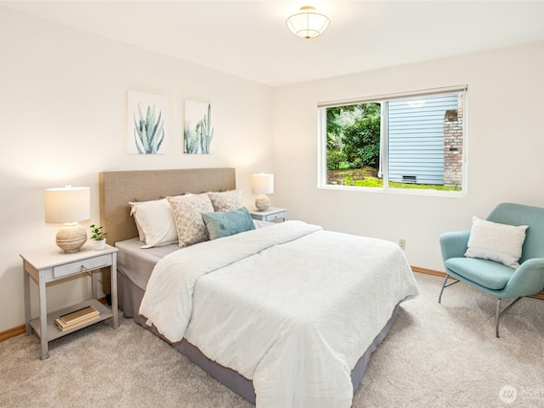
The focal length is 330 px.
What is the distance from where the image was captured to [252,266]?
2.27 meters

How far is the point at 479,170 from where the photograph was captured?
344 centimetres

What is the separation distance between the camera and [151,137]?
3.45 meters

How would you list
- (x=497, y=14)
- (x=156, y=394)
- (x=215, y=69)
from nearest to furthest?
1. (x=156, y=394)
2. (x=497, y=14)
3. (x=215, y=69)

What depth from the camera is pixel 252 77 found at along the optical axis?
14.4 ft

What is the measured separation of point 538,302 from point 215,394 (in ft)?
10.0

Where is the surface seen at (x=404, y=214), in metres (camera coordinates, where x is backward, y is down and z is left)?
(-3.97, 0.12, -1.62)

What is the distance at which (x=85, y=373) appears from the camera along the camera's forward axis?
2178 millimetres

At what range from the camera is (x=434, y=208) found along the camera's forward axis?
3758 mm

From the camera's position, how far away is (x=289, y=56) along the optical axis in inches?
138

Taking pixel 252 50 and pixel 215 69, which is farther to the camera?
pixel 215 69

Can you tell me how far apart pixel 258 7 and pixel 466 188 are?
9.22 ft

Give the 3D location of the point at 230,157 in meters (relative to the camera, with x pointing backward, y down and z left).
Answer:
(-4.37, -0.62, 0.55)

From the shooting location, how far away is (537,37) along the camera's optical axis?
9.68 ft

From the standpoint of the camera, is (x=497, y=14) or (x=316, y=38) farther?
(x=316, y=38)

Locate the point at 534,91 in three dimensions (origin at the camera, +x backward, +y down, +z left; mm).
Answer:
(-3082, -1079, -2520)

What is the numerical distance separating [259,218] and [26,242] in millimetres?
2366

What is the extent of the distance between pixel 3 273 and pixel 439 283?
13.2 ft

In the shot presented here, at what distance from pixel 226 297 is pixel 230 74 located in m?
3.22

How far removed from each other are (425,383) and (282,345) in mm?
1075

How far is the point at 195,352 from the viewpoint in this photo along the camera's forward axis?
2178 millimetres

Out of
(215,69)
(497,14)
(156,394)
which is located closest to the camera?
(156,394)

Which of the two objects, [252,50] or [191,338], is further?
[252,50]
